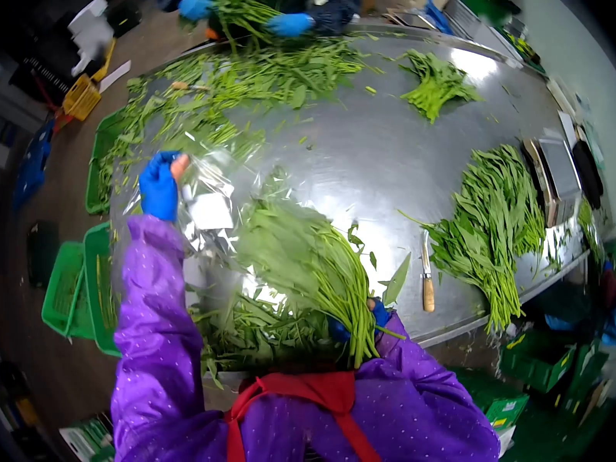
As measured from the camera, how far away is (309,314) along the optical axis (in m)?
0.51

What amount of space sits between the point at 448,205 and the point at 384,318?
1.217ft

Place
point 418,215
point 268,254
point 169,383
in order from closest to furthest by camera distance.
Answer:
point 169,383
point 268,254
point 418,215

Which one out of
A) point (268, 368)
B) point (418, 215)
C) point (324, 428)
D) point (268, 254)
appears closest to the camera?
point (324, 428)

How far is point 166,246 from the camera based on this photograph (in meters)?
0.29

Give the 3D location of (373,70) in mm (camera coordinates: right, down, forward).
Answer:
(220, -516, 619)

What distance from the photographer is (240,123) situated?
607 mm

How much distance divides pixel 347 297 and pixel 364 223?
0.24 m

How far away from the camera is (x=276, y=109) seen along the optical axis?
605mm

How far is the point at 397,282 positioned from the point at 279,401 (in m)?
0.40

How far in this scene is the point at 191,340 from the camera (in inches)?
12.16

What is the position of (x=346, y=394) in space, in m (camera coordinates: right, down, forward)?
(0.055, 0.222, 0.264)

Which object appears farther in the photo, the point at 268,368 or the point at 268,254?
the point at 268,368

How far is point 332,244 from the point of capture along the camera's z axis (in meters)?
0.36

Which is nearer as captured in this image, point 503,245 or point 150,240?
point 150,240

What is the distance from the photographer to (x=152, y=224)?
27.3 cm

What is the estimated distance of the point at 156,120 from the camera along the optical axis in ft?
1.99

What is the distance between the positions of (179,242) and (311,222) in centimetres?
19.9

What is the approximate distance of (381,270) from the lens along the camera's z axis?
0.54 meters

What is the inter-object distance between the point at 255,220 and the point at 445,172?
0.53m

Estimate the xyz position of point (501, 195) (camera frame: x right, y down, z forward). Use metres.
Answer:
(0.549, -0.101, 0.500)

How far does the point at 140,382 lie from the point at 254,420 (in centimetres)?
14.4

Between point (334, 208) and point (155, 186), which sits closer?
point (155, 186)
